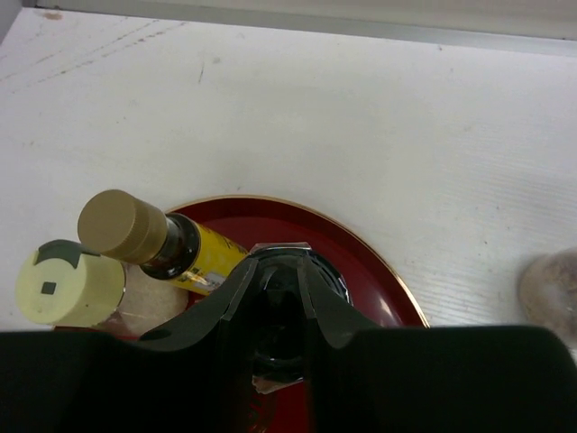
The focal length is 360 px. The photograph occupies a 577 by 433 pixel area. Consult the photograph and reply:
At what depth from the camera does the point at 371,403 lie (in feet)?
0.127

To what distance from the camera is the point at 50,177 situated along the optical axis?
1.181ft

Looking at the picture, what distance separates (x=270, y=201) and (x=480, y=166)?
0.167m

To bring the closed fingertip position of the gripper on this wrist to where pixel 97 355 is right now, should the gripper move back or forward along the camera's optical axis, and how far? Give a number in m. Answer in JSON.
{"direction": "back", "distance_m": 0.112}

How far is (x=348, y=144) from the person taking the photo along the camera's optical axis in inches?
11.98

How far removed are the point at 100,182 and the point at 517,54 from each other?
396 millimetres

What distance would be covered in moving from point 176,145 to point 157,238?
20.4cm

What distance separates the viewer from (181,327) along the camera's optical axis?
0.079 meters

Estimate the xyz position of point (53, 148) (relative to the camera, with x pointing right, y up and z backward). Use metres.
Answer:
(-0.250, 0.075, -0.371)

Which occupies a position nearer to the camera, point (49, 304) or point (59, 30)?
point (49, 304)

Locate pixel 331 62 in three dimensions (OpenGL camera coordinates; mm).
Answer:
(39, 148, -333)

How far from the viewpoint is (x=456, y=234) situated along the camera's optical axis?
0.871ft

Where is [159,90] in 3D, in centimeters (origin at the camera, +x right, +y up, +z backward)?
(-13.5, 13.3, -36.4)

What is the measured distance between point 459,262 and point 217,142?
0.230 meters

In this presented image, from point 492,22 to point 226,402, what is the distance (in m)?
0.368

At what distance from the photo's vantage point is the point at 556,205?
25.8cm

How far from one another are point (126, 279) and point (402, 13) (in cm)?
32.9

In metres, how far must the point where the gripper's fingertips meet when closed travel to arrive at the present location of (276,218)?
0.142

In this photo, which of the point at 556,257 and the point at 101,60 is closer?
the point at 556,257

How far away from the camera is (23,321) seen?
316 millimetres

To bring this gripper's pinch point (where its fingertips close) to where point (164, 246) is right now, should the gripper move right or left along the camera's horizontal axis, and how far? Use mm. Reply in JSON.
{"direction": "left", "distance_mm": 54}

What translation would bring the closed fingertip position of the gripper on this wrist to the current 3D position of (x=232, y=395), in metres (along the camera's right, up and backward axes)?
(-0.010, -0.027, 0.056)

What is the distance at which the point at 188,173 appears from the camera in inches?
12.87

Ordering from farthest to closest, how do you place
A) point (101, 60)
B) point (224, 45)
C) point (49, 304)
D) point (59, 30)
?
point (59, 30)
point (101, 60)
point (224, 45)
point (49, 304)

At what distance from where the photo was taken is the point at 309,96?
0.326 metres

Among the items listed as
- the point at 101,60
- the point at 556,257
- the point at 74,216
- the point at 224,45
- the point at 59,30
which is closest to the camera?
the point at 556,257

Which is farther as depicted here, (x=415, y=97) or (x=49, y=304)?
(x=415, y=97)
